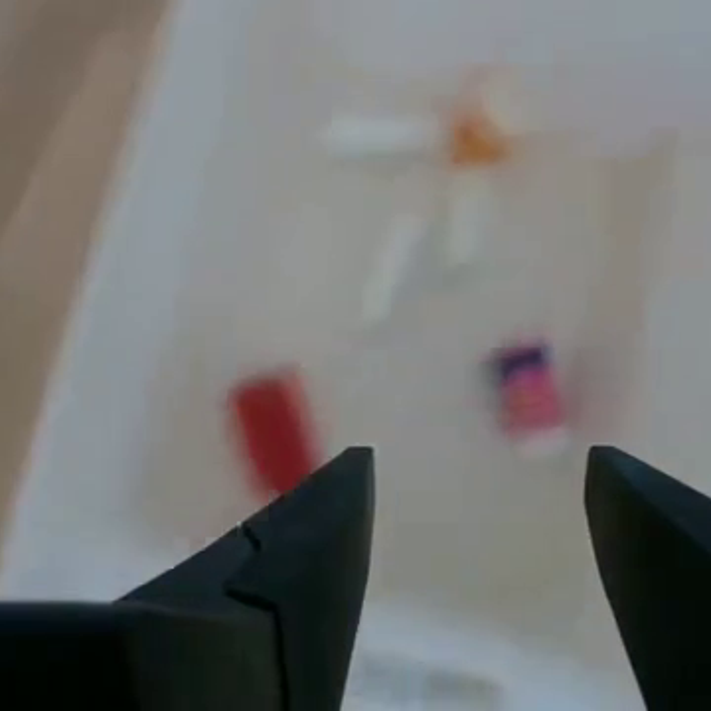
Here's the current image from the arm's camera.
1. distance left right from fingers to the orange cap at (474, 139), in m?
Probably 0.046 meters to the right.
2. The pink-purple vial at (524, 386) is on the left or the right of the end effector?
That's right.
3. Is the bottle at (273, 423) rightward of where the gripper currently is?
no
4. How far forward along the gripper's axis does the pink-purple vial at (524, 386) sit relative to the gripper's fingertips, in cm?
About 34.8 centimeters along the axis.
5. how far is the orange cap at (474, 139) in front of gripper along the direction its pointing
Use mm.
Close to 433 millimeters.
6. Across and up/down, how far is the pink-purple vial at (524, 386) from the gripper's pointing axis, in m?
Move 0.081 meters to the right and 0.126 meters down.
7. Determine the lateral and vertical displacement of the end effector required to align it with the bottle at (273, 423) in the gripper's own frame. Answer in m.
To line the gripper up with the bottle at (273, 423) in its own frame, it should move 0.093 meters to the left and 0.121 meters down.
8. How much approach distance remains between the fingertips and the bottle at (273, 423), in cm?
27.4 centimeters ahead.
